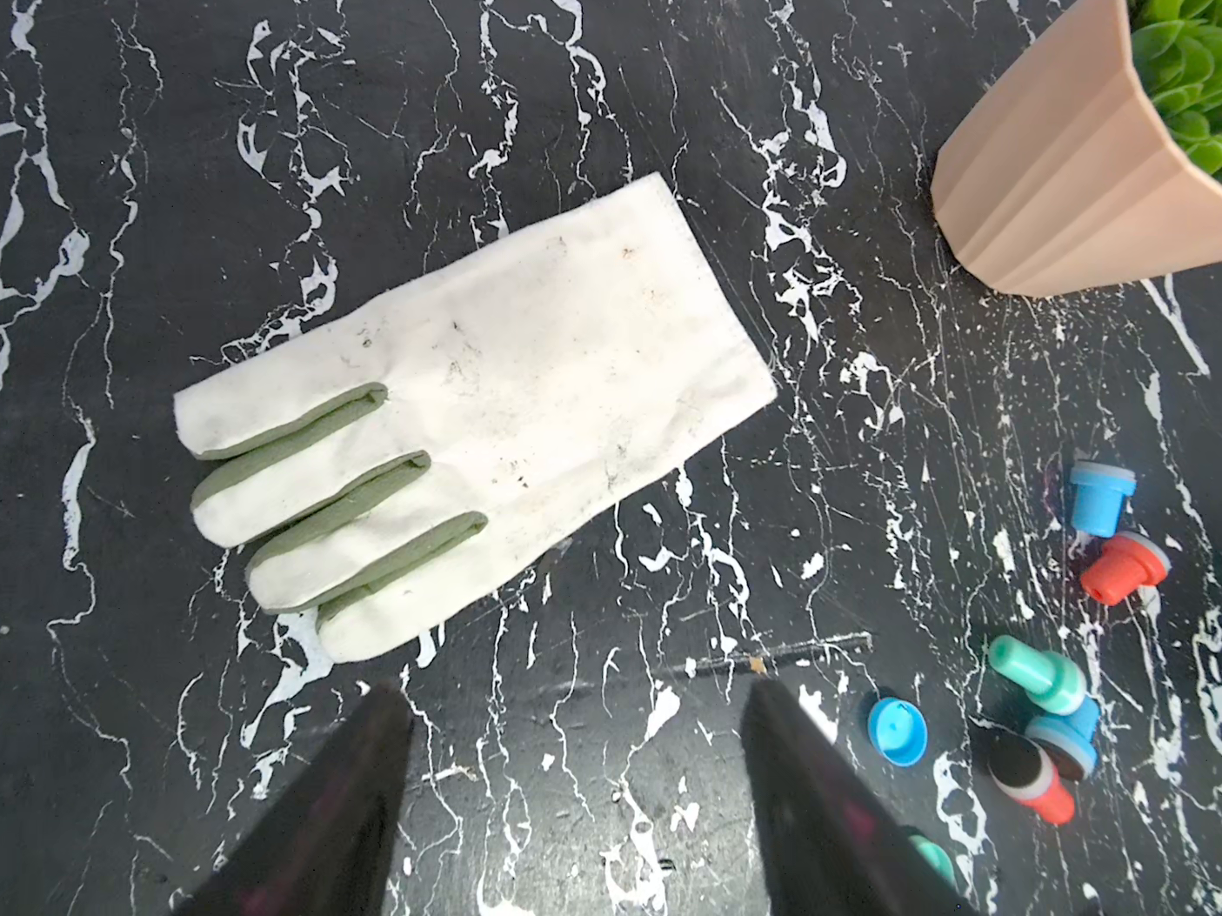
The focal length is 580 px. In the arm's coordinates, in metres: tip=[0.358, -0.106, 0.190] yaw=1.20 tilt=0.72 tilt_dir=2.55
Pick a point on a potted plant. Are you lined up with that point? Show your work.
Potted plant: at (1123, 173)
Where the gripper would land if lowered straight down: (508, 597)
Offset right in the picture ~ 0.235 m
Offset up in the picture ~ 0.159 m
Picture right, in the arm's axes = (cos(yaw), sin(yaw)) = (cos(1.20), sin(1.20)) = (0.362, 0.932)
Picture up, in the arm's axes = (-sin(yaw), cos(yaw)) = (-0.932, 0.362)
Move = offset right * picture right + offset up * picture up = 0.235 * (0.362, 0.932) + 0.159 * (-0.932, 0.362) = (-0.063, 0.277) m
New position = tip + move = (0.358, -0.106) + (-0.063, 0.277) = (0.295, 0.171) m
Length of the move = sqrt((-0.063)**2 + 0.277**2) = 0.284 m
Lined up (within 0.02 m)? 0.284 >= 0.02, so no
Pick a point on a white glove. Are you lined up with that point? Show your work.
White glove: at (490, 397)
Where the gripper would land if lowered straight down: (508, 597)
Offset right in the picture ~ -0.011 m
Offset up in the picture ~ 0.084 m
Picture right, in the arm's axes = (cos(yaw), sin(yaw)) = (cos(1.20), sin(1.20)) = (0.362, 0.932)
Picture up, in the arm's axes = (-sin(yaw), cos(yaw)) = (-0.932, 0.362)
Move = offset right * picture right + offset up * picture up = -0.011 * (0.362, 0.932) + 0.084 * (-0.932, 0.362) = (-0.082, 0.020) m
New position = tip + move = (0.358, -0.106) + (-0.082, 0.020) = (0.276, -0.086) m
Length of the move = sqrt((-0.082)**2 + 0.020**2) = 0.084 m
Lined up (within 0.02 m)? 0.084 >= 0.02, so no
